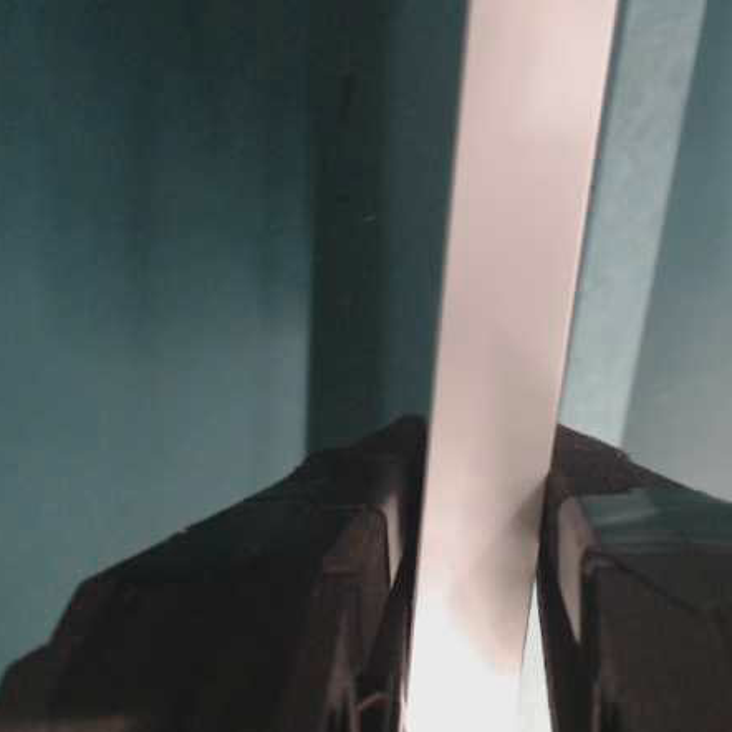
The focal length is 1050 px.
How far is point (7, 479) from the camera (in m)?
0.191
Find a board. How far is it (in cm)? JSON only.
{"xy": [520, 249], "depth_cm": 11.7}
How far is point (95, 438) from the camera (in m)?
0.190
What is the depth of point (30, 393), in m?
0.187
